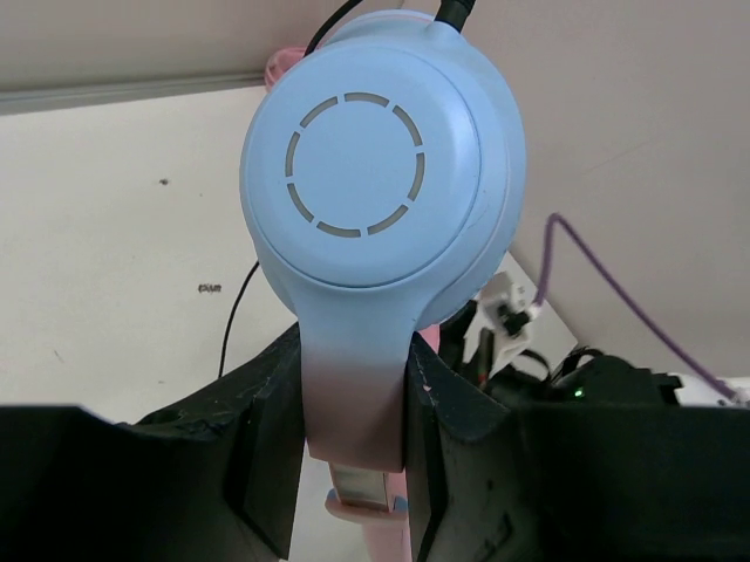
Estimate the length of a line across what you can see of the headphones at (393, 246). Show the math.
True size: about 6.6 cm
Opposite edges: (241, 174), (480, 287)
Size in pixels = sqrt((480 - 241)^2 + (287 - 174)^2) = 264 px
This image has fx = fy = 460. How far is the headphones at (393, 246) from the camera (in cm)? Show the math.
Depth = focal length * true size / size in pixels = 460 * 6.6 / 264 = 11.5 cm
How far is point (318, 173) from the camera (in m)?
0.106
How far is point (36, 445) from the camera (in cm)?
3.4
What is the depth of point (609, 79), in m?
0.682
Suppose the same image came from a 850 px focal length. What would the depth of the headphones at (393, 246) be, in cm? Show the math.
Depth = focal length * true size / size in pixels = 850 * 6.6 / 264 = 21.2 cm
